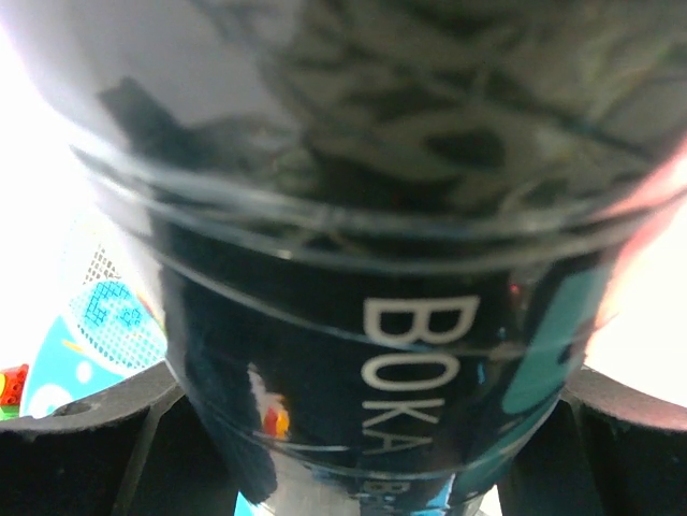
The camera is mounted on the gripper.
**Distance of the surface at (52, 320) from the lens (inches)? A rough figure will do.**
23 in

**How far from the surface at (52, 320) is the surface at (132, 487) (inches)? A rough figure will do.**
24 in

**From the camera, how far is the surface at (607, 438) (inches)? A rough figure will do.**
2 in

**The surface at (244, 248) is how far from the camera (inches)? A rough figure will do.**
2 in

**1 in — is the surface at (271, 339) closer than that to the camera? Yes or no?**
No

**Quick one: depth of the surface at (200, 474) (inches)? A rough figure will do.**
3 in

**Please verify whether the lens is less than 5 in from the surface at (132, 487). Yes or no?**
Yes

